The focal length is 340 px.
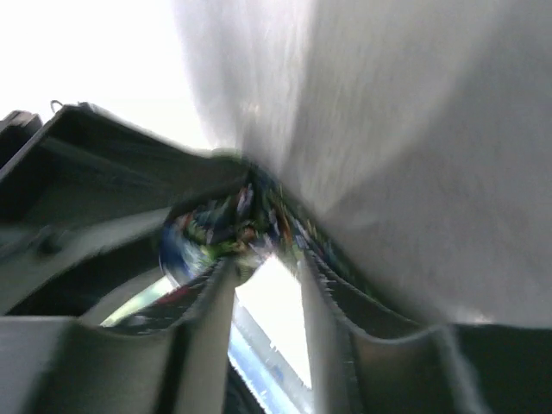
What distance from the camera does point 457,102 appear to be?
66mm

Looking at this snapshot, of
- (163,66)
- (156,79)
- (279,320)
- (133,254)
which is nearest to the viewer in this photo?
(133,254)

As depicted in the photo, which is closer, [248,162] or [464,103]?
[464,103]

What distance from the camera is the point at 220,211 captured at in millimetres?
135

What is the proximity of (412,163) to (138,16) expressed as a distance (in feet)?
0.55

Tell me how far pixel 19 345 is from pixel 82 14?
1.029 ft

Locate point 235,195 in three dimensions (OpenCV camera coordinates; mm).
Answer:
(-18, -6, 148)

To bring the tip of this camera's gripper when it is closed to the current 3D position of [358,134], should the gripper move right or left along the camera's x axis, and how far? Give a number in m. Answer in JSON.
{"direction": "right", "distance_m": 0.026}

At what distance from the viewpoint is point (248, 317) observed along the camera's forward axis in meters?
0.37

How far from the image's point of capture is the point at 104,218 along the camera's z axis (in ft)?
0.41

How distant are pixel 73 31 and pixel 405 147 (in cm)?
36.7

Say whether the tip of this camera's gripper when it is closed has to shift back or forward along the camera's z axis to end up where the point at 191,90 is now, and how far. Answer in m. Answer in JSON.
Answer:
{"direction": "forward", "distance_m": 0.020}

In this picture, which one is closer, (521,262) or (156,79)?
(521,262)

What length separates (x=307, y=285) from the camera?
126 mm

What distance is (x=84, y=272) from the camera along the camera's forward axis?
0.435ft

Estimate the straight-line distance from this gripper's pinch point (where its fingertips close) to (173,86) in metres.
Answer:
0.11

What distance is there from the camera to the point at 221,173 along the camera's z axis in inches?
5.90

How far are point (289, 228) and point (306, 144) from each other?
0.04 meters

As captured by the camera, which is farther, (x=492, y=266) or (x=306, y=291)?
(x=306, y=291)

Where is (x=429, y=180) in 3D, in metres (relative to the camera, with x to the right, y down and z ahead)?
(0.037, -0.007, 0.081)

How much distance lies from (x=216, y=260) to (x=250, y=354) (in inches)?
15.39

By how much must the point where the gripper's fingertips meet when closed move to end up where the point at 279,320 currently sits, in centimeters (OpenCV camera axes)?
(0.6, 6.7, 11.8)

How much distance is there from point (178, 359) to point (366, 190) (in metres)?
0.07

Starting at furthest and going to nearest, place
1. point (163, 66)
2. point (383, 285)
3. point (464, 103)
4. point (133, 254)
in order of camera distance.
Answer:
point (163, 66) > point (133, 254) > point (383, 285) > point (464, 103)

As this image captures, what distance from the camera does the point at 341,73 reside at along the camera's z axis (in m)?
0.09

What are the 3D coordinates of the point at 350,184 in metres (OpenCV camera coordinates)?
(0.023, -0.008, 0.106)

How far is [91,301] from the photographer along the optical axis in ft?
0.45
